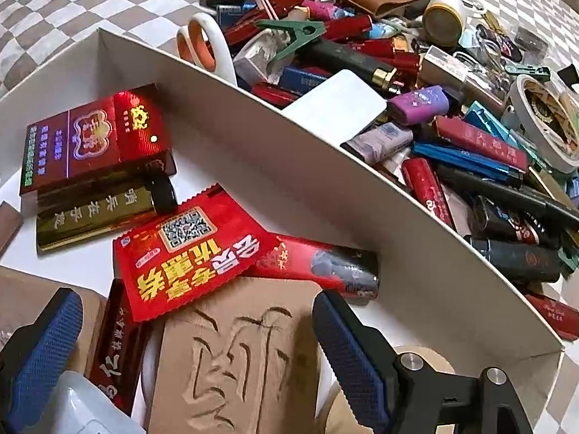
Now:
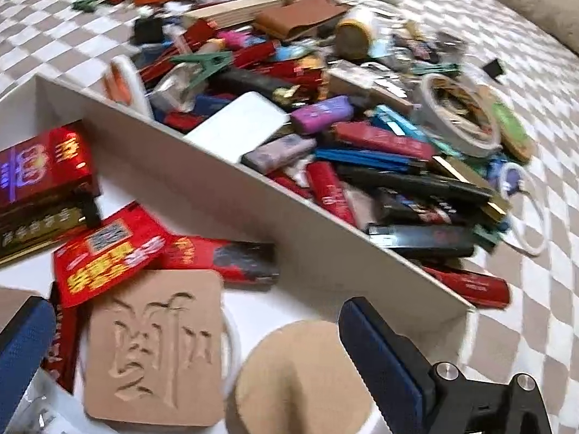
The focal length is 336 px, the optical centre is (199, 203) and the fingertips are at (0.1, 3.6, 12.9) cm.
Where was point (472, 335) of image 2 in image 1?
[557, 374]
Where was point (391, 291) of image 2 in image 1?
[490, 316]
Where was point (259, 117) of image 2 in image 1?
[359, 99]
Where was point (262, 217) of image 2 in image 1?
[368, 218]
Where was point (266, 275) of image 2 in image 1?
[369, 289]
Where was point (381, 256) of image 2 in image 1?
[487, 275]
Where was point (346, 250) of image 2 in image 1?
[452, 264]
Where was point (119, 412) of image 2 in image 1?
out of view
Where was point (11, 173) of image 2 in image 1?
[66, 142]
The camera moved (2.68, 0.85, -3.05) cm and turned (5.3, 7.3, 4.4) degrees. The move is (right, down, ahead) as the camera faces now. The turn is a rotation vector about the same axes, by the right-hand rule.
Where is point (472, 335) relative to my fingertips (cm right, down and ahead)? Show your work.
In image 1: (557, 374)
Lens distortion: too large to triangulate
Depth by eye ≈ 10.3 cm
Right of the camera ≈ 12.1 cm
Down from the camera ≈ 5.9 cm
From the fingertips = (right, down, depth) - fingertips = (12.1, 5.9, 10.3) - (0.1, 3.6, 12.9) = (12.0, 2.3, -2.6) cm
Between the fingers? no
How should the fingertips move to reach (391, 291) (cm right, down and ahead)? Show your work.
In image 1: (490, 316)
Lens distortion: too large to triangulate
Depth by eye ≈ 14.2 cm
Right of the camera ≈ 9.5 cm
Down from the camera ≈ 4.3 cm
From the fingertips = (right, down, depth) - fingertips = (9.5, 4.3, 14.2) - (0.1, 3.6, 12.9) = (9.4, 0.7, 1.3) cm
Between the fingers? no
